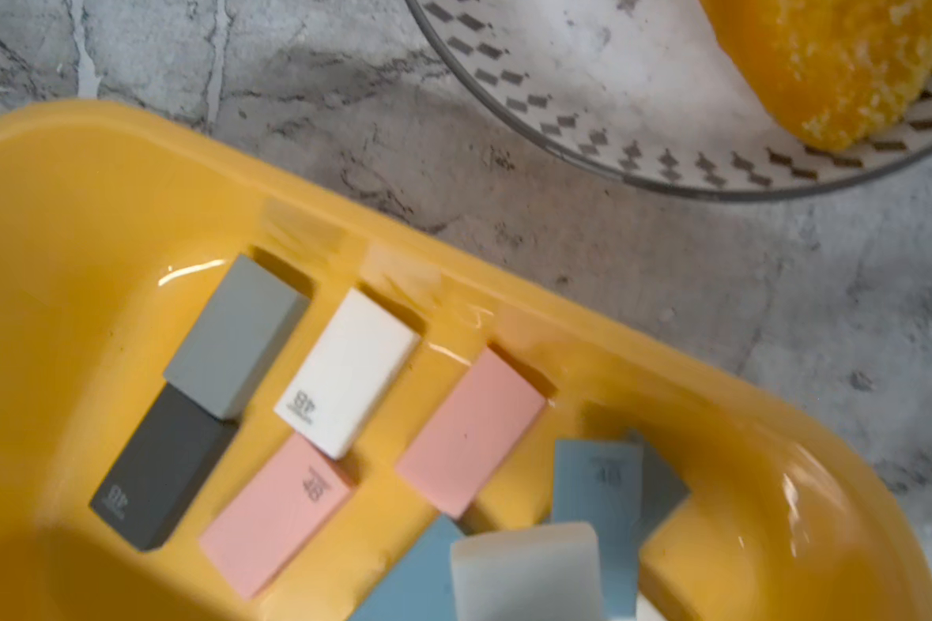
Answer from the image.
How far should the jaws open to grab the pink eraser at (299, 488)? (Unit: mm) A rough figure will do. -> Roughly 24 mm
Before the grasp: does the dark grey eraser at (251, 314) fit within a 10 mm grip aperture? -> No
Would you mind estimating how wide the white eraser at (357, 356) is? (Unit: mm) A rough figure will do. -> Roughly 26 mm
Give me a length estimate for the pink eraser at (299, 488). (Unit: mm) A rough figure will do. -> Roughly 46 mm
